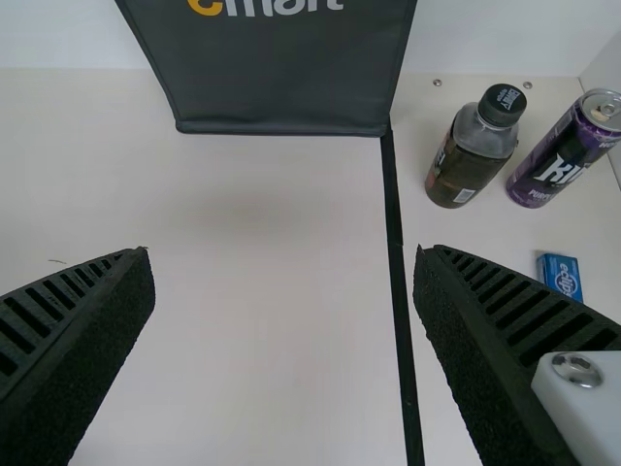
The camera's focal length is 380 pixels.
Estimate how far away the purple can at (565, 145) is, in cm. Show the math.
Physical size ≈ 5.6 cm
Edges: (551, 129), (585, 169)
Size in the image = √((585 - 551)² + (169 - 129)²) = 52 px
Depth = focal length · physical size / size in the image = 380 · 5.6 / 52 = 40.9 cm
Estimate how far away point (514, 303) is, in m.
0.08
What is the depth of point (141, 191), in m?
0.50
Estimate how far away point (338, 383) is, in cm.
40.6
